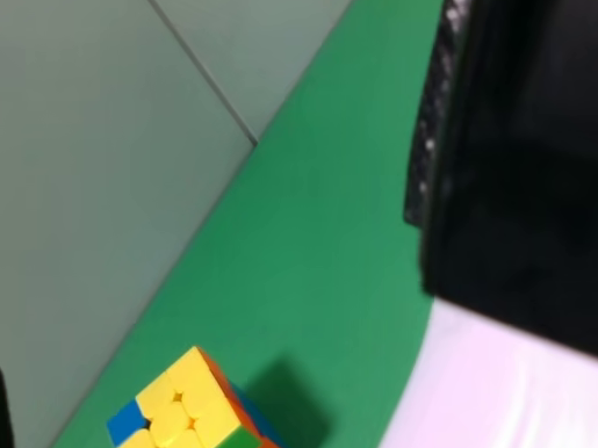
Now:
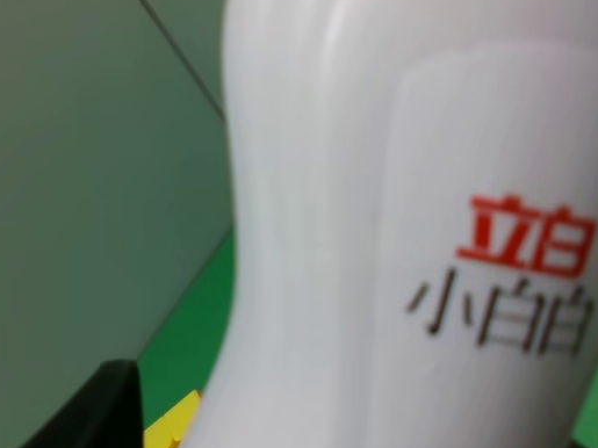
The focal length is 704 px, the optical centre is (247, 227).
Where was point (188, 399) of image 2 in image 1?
[189, 355]
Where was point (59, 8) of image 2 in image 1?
out of view
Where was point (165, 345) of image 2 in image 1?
[163, 306]
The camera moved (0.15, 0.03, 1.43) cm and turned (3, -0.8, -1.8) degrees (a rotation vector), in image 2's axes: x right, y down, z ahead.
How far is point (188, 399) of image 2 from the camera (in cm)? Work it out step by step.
Match in image 1: (189, 355)
Lens distortion: small
With the camera's turn undone = (189, 355) rotated by (-3, 0.8, 1.8) degrees = (194, 392)
Disparity in y = 392 − 399 = -7 px, too small to triangulate
Estimated depth ≈ 31.2 cm
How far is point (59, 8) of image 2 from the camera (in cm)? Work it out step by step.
Match in image 1: out of view, so can't triangulate
Estimated depth ≈ 36.0 cm
